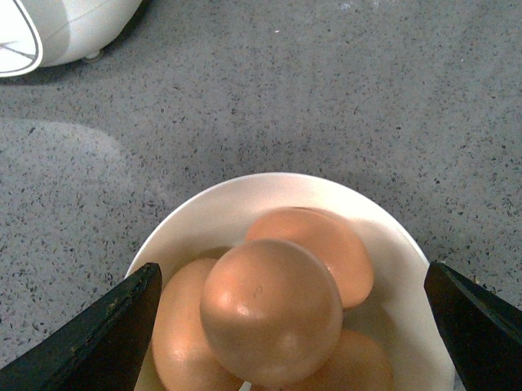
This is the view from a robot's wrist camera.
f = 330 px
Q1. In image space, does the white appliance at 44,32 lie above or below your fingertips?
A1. Above

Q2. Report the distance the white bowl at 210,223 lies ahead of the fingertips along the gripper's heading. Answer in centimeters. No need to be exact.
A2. 4

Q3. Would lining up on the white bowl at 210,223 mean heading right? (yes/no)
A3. No

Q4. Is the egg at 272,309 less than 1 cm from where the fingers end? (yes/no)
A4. No

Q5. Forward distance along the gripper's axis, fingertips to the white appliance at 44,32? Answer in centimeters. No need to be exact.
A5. 15

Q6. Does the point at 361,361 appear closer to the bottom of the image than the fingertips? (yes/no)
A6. Yes

